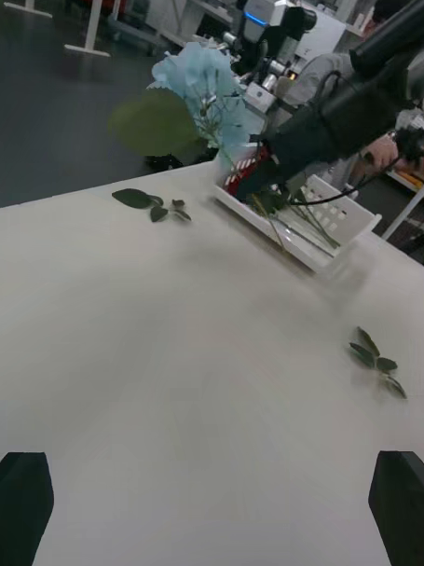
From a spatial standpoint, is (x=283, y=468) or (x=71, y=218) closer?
(x=283, y=468)

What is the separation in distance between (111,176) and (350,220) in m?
1.766

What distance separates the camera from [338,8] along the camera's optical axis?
4.042 metres

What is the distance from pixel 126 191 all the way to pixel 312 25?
1990 mm

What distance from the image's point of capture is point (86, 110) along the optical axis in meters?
2.881

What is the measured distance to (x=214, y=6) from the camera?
4.827 meters

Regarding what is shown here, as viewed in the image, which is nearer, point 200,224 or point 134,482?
point 134,482

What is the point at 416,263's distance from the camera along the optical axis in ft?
3.621

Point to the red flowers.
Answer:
[247,174]

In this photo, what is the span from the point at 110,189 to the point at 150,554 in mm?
594

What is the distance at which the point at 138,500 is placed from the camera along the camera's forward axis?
33.8 cm

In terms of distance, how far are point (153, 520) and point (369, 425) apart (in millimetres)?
343

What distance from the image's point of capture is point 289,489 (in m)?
0.405

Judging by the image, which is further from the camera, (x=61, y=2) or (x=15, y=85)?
(x=61, y=2)

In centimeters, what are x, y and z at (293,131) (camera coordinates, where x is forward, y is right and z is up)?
(40.7, 9.1, 17.0)

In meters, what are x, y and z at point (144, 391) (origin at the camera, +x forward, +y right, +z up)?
(0.423, -0.077, -0.125)

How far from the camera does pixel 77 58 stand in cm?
376.6

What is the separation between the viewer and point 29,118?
2.420 meters
